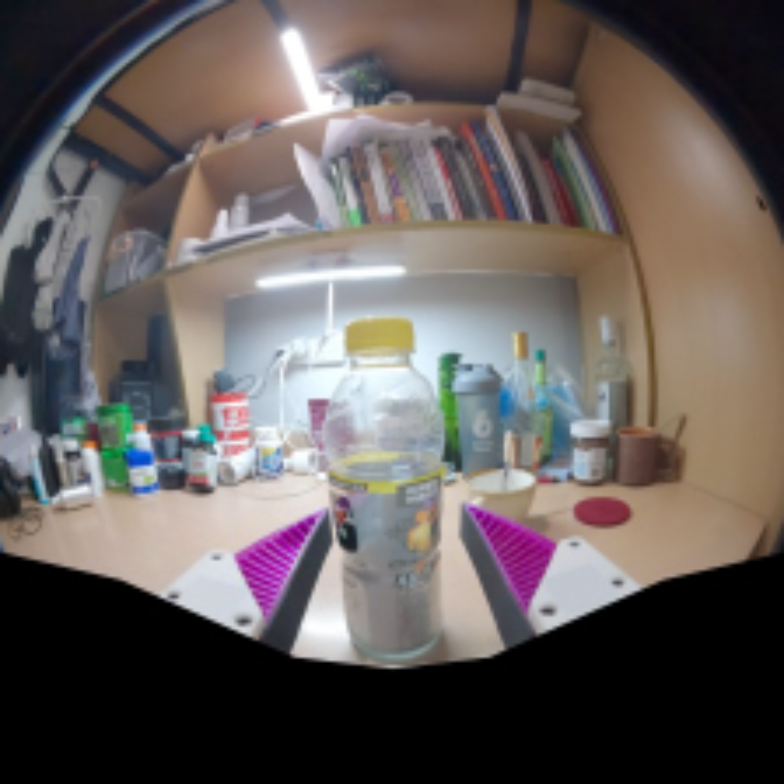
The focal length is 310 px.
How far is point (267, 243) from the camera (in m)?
0.484
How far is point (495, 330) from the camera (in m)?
0.826
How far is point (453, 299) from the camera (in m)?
0.834
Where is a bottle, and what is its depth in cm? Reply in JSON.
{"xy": [383, 491], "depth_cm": 14.5}
